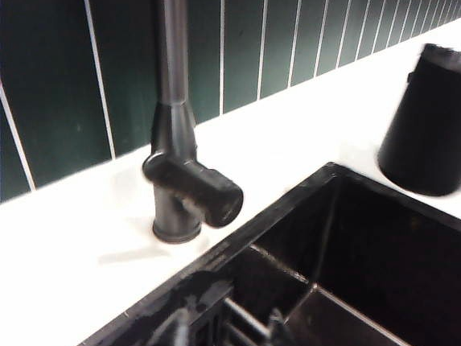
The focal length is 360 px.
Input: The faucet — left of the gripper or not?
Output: yep
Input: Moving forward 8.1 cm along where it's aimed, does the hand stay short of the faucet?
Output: yep
